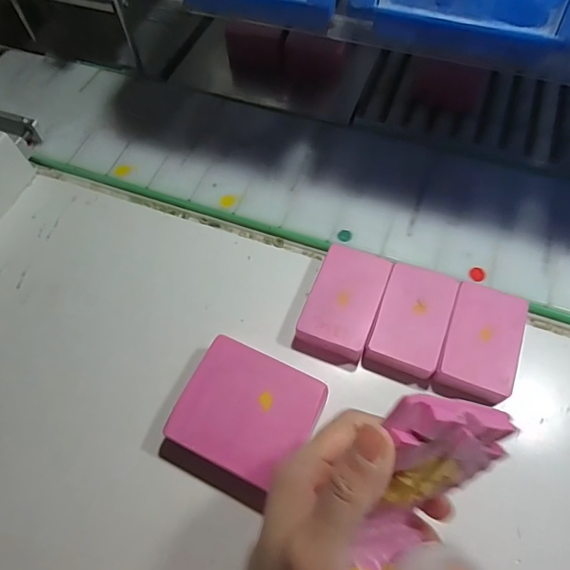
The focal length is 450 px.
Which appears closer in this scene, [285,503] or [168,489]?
[285,503]

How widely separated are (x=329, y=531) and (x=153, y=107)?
0.365 metres

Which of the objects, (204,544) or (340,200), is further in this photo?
(340,200)

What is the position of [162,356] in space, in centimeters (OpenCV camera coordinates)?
(-8.1, 4.7, 29.7)

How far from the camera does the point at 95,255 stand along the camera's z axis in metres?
0.333

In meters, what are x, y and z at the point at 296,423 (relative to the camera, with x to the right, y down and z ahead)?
(0.006, 0.079, 0.255)

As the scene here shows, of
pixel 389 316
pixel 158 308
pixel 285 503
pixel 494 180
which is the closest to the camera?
pixel 285 503

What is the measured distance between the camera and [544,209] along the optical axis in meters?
0.332

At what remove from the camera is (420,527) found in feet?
0.715

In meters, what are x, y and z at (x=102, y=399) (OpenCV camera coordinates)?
(-0.116, 0.073, 0.285)

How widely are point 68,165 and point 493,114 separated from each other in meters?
0.364

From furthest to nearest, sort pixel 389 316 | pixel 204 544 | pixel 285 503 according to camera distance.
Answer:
pixel 389 316 → pixel 204 544 → pixel 285 503

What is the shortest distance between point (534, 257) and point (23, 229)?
38.0 centimetres

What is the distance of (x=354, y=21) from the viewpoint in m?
0.286

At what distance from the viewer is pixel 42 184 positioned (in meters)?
0.370

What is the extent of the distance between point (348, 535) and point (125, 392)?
0.181 meters

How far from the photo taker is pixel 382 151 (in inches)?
14.40

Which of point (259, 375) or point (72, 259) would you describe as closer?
point (259, 375)

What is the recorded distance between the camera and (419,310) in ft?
0.942

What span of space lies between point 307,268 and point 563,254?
0.589ft

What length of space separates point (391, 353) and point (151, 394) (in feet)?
0.506

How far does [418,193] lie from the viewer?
13.50 inches

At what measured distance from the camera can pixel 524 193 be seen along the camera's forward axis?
34.0 centimetres
